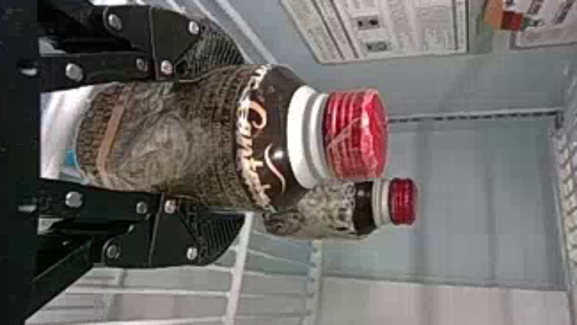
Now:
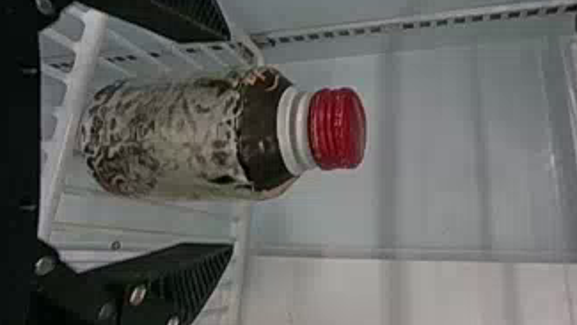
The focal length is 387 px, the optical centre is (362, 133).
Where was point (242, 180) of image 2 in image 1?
[351, 229]
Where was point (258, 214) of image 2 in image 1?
[328, 247]
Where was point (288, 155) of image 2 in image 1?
[376, 216]
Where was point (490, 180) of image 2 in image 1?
[495, 230]
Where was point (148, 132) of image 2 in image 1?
[301, 200]
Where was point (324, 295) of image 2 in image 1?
[376, 307]
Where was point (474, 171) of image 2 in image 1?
[484, 223]
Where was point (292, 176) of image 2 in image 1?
[375, 228]
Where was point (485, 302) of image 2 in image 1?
[490, 316]
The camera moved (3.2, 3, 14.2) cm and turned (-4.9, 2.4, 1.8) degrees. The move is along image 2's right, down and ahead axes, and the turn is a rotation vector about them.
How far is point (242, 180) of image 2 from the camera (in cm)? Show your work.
In image 1: (351, 229)
Lens distortion: small
With the camera's turn undone = (351, 229) rotated by (4.9, -2.4, -1.8) degrees = (338, 195)
Parallax in x = 338 - 242 = 96 px
Pixels from centre = 338 - 362 = -24 px
Depth = (focal length * move right - pixels from centre * move ahead) / parallax = (387 * 3.2 - (-24) * 14.2) / 96 = (1238.4 - (-340.8)) / 96 = 1579.2 / 96 = 16.4 cm
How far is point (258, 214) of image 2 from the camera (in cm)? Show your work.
In image 1: (328, 247)
Lens distortion: small
With the camera's turn undone = (328, 247) rotated by (4.9, -2.4, -1.8) degrees = (316, 213)
Parallax in x = 316 - 258 = 58 px
Pixels from centre = 316 - 362 = -46 px
Depth = (focal length * move right - pixels from centre * move ahead) / parallax = (387 * 3.2 - (-46) * 14.2) / 58 = (1238.4 - (-653.2)) / 58 = 1891.6 / 58 = 32.6 cm
